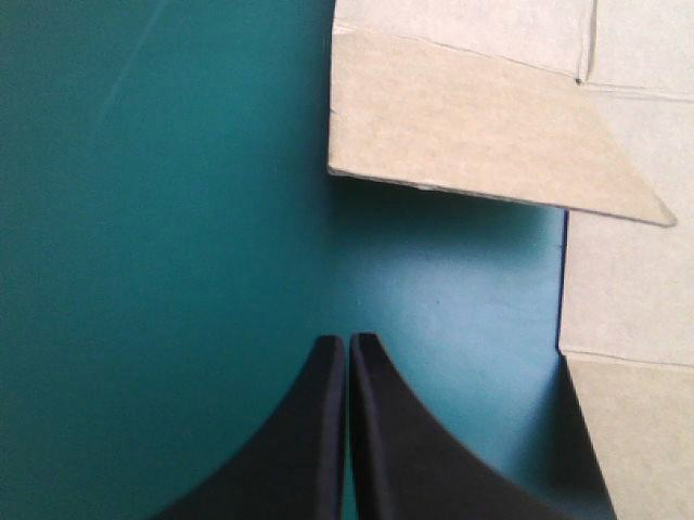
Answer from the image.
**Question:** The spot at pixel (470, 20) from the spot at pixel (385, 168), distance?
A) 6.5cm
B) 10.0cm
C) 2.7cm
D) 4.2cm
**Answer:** B

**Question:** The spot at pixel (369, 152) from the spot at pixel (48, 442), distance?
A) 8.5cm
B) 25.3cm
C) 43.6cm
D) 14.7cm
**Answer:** D

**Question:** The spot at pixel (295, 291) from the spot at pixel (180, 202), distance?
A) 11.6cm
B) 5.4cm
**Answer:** B

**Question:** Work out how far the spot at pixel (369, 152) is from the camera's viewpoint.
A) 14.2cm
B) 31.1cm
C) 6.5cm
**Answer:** A

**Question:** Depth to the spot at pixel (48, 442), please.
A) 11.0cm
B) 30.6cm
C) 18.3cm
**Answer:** C

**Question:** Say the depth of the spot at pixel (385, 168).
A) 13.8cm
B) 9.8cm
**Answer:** A

